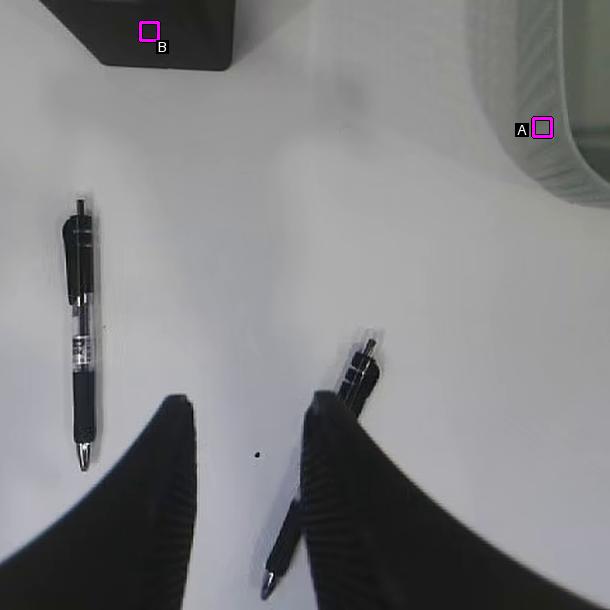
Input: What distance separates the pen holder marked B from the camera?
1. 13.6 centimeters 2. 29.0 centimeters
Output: 2
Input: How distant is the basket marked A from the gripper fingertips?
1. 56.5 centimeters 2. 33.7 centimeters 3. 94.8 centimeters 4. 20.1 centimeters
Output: 4
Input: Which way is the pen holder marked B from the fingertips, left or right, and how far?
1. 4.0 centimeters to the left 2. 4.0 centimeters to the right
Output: 1
